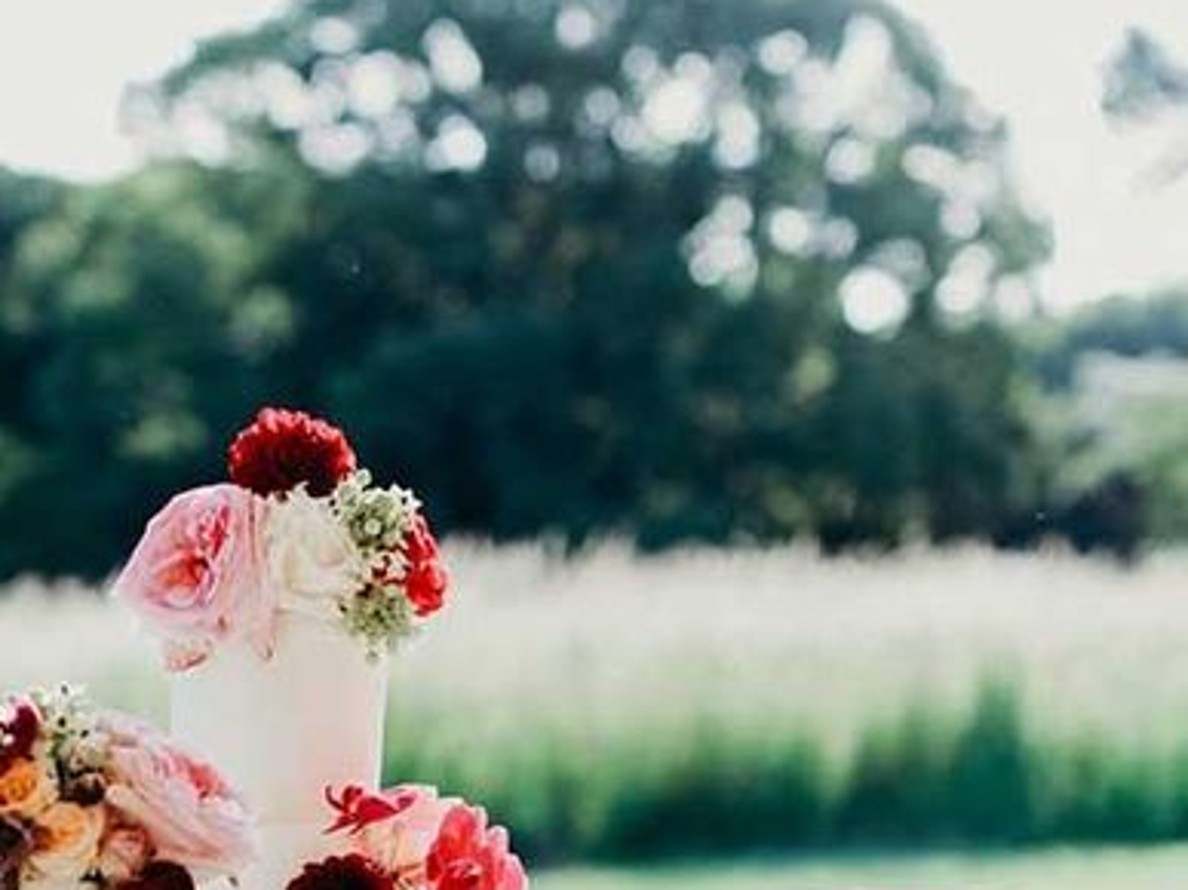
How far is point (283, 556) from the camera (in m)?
2.150
